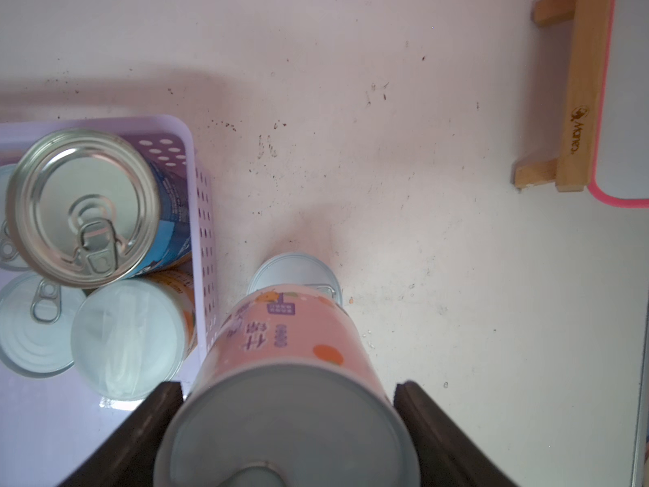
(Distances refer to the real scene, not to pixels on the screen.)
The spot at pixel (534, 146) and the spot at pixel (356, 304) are 241 mm apart.
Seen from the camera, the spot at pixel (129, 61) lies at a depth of 245 mm.
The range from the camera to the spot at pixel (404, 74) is 289 mm.
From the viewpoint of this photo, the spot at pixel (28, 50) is 230 mm away.
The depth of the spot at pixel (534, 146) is 311 mm.
